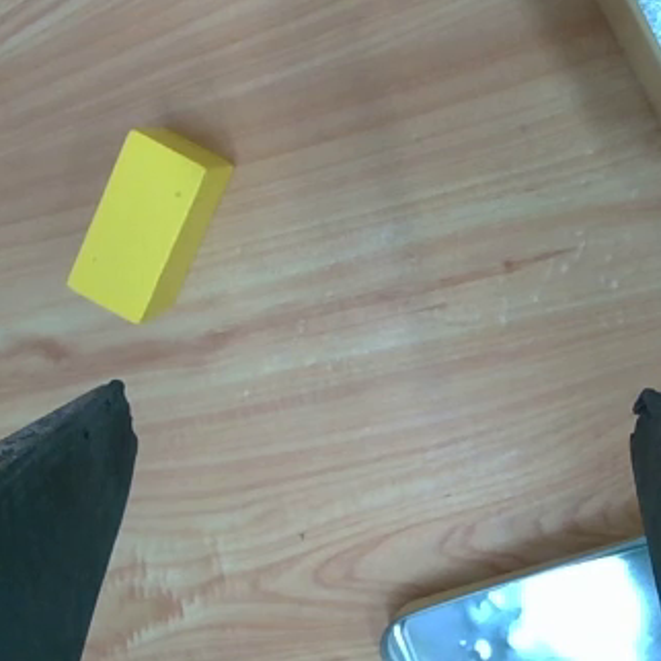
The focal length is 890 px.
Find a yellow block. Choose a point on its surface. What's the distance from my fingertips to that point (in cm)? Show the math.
Where the fingertips would meet: at (381, 408), depth ~ 14.9 cm
Yellow block: at (171, 177), depth ~ 24.2 cm
Ahead = object depth - fingertip depth = 24.2 - 14.9 = 9.3 cm
Right of the fingertips ~ -5.8 cm
Down from the fingertips ~ -5.2 cm
Total distance = sqrt(ahead**2 + right**2 + down**2) = sqrt(9.3**2 + (-5.8)**2 + (-5.2)**2) = 12.1 cm
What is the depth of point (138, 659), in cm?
30.5
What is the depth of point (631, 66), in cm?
24.2
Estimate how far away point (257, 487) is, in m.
0.285
